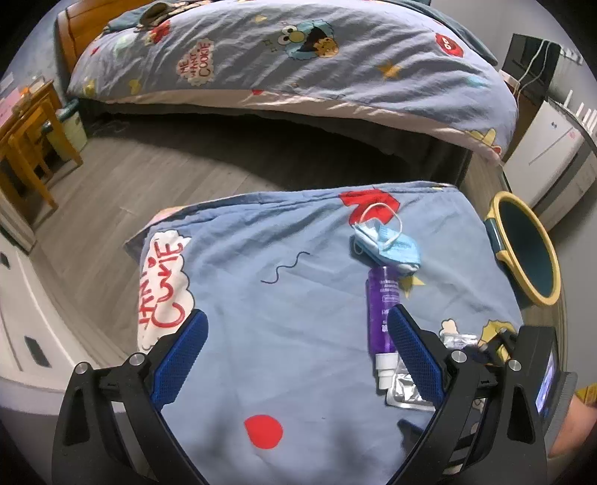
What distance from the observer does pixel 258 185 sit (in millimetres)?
621

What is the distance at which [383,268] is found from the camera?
0.757 ft

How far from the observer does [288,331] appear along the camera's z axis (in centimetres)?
21.5

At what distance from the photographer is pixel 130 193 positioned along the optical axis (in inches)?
22.95

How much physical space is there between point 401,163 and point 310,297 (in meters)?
0.654

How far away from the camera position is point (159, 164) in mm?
651

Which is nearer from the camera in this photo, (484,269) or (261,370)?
(261,370)

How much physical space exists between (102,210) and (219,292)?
26.48 inches

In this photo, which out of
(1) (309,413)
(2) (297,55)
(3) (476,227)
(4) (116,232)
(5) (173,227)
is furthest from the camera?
(4) (116,232)

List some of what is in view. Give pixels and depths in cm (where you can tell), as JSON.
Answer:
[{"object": "bottle", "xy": [381, 310], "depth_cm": 20.8}, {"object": "blister pack", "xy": [403, 388], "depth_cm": 18.7}, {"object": "matching quilt", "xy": [299, 56], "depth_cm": 39.4}, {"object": "yellow-rimmed teal trash bin", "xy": [526, 246]}, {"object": "mask", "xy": [388, 246], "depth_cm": 24.0}]

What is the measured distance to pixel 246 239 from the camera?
25.1cm

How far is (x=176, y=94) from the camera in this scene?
21.47 inches

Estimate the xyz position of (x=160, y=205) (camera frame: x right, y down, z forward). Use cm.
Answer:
(-39.6, -11.7, 56.6)

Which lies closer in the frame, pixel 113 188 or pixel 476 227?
pixel 476 227

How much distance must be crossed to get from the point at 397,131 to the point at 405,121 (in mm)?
94

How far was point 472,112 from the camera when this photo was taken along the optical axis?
0.269 metres

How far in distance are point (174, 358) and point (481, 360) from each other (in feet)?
0.854

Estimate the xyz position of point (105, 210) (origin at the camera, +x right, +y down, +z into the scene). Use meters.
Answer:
(-0.633, -0.116, 0.545)
